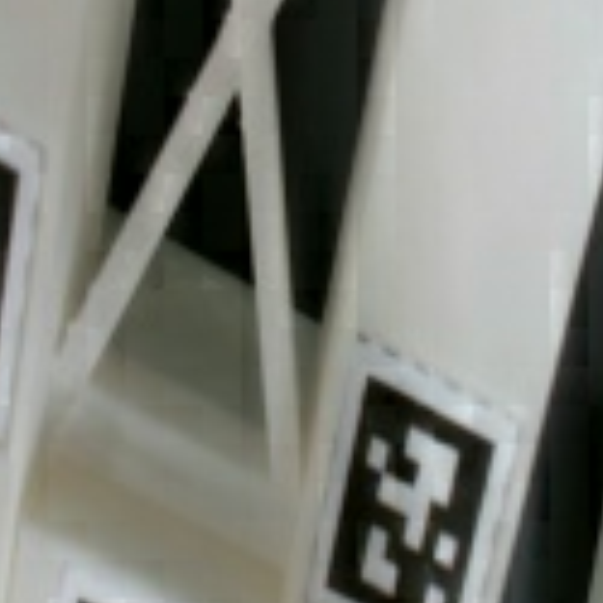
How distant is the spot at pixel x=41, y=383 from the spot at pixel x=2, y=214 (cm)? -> 1.6 cm
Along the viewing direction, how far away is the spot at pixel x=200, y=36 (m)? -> 0.198 m
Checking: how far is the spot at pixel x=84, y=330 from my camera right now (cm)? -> 11.8 cm
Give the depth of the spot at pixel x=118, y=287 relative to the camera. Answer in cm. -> 11.7 cm
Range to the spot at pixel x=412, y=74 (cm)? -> 10.4 cm
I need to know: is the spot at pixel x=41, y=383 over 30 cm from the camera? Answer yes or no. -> no
